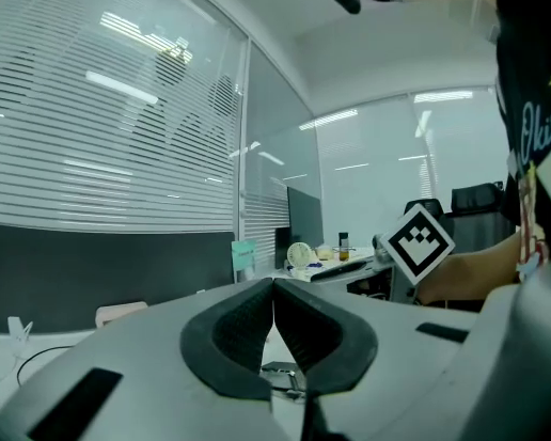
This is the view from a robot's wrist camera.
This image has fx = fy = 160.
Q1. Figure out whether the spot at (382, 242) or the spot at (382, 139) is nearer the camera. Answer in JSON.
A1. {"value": "spot at (382, 242)"}

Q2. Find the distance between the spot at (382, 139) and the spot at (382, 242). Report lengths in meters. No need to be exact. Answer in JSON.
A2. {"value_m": 1.8}

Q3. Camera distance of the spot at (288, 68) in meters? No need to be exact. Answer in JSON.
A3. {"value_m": 1.3}

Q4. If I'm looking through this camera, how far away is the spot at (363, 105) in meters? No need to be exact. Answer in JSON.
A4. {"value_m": 1.5}

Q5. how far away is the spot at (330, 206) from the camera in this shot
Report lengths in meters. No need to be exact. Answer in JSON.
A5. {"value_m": 1.7}

